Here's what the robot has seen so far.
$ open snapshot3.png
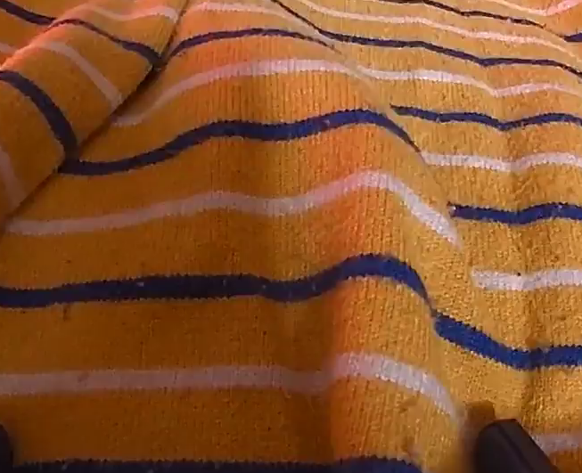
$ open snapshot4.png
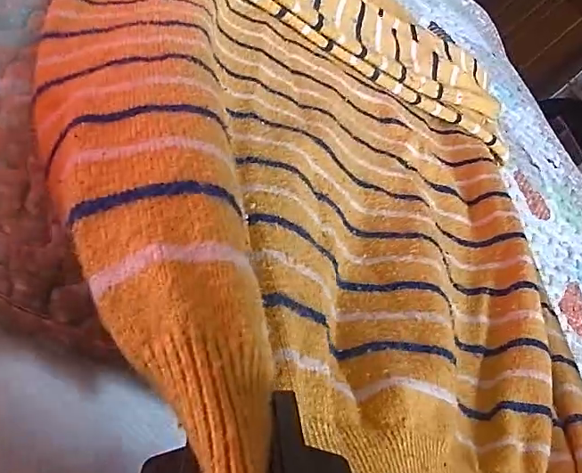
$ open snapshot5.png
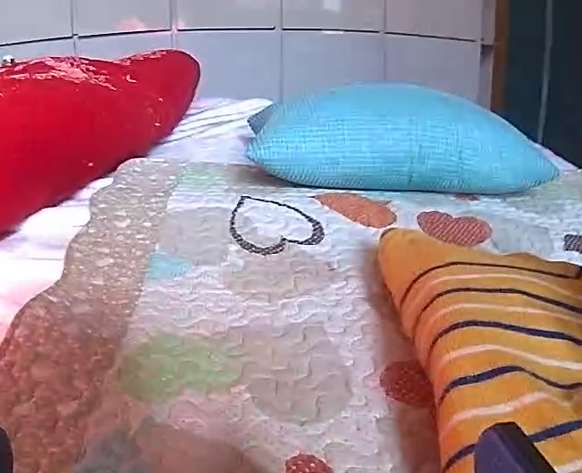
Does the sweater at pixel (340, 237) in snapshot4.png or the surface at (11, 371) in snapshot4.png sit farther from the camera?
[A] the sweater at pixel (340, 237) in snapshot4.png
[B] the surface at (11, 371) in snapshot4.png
[A]
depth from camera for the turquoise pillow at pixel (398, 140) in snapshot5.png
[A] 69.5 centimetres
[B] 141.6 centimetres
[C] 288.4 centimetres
[A]
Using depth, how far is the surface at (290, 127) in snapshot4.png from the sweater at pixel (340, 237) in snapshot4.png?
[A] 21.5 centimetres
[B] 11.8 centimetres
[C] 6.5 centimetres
[C]
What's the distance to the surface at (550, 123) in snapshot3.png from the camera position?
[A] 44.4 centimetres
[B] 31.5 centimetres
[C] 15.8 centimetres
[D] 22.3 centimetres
[C]
